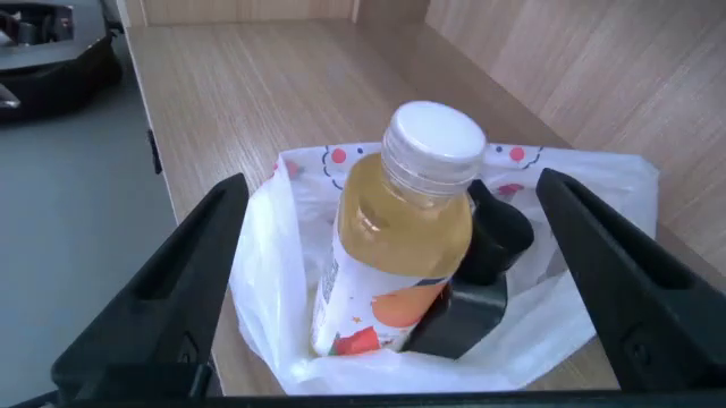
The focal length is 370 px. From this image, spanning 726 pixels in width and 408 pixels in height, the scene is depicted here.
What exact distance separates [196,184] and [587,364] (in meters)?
0.371

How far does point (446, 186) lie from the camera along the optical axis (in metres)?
0.137

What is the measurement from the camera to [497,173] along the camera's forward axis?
368 mm

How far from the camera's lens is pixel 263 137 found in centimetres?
39.9

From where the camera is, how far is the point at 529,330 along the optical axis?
25.1 cm

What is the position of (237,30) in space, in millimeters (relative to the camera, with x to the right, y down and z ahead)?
(-184, -253, 543)

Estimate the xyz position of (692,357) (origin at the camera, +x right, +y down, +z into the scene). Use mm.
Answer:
(57, 27, 64)

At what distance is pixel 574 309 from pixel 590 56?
0.333 m

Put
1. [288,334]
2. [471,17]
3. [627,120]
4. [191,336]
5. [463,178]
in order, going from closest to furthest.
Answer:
[191,336] < [463,178] < [288,334] < [627,120] < [471,17]

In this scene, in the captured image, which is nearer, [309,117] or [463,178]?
[463,178]

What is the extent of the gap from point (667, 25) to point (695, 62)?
4.7 centimetres

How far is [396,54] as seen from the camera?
0.610 meters

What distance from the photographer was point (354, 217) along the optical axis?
165mm

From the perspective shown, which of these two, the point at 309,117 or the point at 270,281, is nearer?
the point at 270,281

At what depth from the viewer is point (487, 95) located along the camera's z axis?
0.577m

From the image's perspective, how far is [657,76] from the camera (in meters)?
0.388

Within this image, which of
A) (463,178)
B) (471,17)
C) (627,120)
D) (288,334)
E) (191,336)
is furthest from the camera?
(471,17)

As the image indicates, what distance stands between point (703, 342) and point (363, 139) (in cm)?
38.9

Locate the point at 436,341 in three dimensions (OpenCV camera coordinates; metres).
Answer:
(0.045, 0.085, 0.227)

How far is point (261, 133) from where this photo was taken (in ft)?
1.321

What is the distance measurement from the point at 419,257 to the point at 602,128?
409 mm

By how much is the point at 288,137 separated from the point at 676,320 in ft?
1.246

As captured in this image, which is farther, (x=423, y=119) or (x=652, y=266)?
(x=423, y=119)
